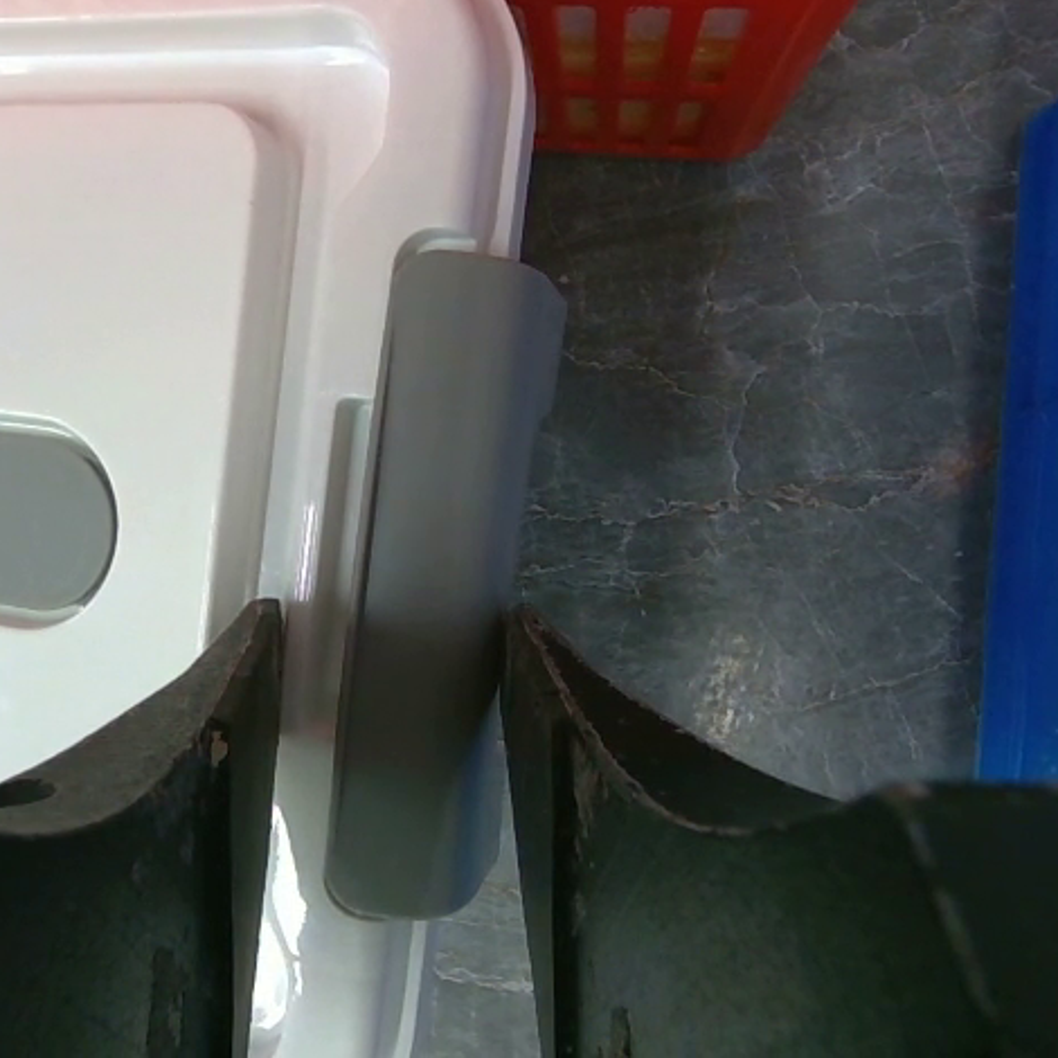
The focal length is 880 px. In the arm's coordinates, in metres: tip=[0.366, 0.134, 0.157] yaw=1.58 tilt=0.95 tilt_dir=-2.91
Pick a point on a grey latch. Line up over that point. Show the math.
Grey latch: at (476, 320)
Where the gripper would land: (391, 625)
Offset right in the image ~ 0.017 m
Offset up in the image ~ 0.048 m
Image right, in the arm's axes = (cos(yaw), sin(yaw)) = (cos(1.58), sin(1.58)) = (-0.009, 1.000)
Image up, in the arm's axes = (-sin(yaw), cos(yaw)) = (-1.000, -0.009)
Move = offset right * image right + offset up * image up = 0.017 * (-0.009, 1.000) + 0.048 * (-1.000, -0.009) = (-0.048, 0.017) m
Goal = tip + move = (0.366, 0.134) + (-0.048, 0.017) = (0.318, 0.151) m
Length of the move = sqrt((-0.048)**2 + 0.017**2) = 0.051 m
Lined up already (within 0.02 m)? 0.051 >= 0.02, so no
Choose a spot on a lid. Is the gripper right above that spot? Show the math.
Lid: at (43, 246)
Where the gripper would land: (391, 625)
Offset right in the image ~ -0.060 m
Offset up in the image ~ 0.068 m
Image right, in the arm's axes = (cos(yaw), sin(yaw)) = (cos(1.58), sin(1.58)) = (-0.009, 1.000)
Image up, in the arm's axes = (-sin(yaw), cos(yaw)) = (-1.000, -0.009)
Move = offset right * image right + offset up * image up = -0.060 * (-0.009, 1.000) + 0.068 * (-1.000, -0.009) = (-0.067, -0.061) m
Goal = tip + move = (0.366, 0.134) + (-0.067, -0.061) = (0.299, 0.073) m
Length of the move = sqrt((-0.067)**2 + (-0.061)**2) = 0.091 m
Lined up (within 0.02 m)? 0.091 >= 0.02, so no
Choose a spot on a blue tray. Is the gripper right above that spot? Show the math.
Blue tray: at (1054, 676)
Where the gripper would land: (391, 625)
Offset right in the image ~ 0.132 m
Offset up in the image ~ -0.018 m
Image right, in the arm's axes = (cos(yaw), sin(yaw)) = (cos(1.58), sin(1.58)) = (-0.009, 1.000)
Image up, in the arm's axes = (-sin(yaw), cos(yaw)) = (-1.000, -0.009)
Move = offset right * image right + offset up * image up = 0.132 * (-0.009, 1.000) + (-0.018) * (-1.000, -0.009) = (0.017, 0.132) m
Goal = tip + move = (0.366, 0.134) + (0.017, 0.132) = (0.383, 0.266) m
Length of the move = sqrt(0.017**2 + 0.132**2) = 0.133 m
Lined up (within 0.02 m)? 0.133 >= 0.02, so no
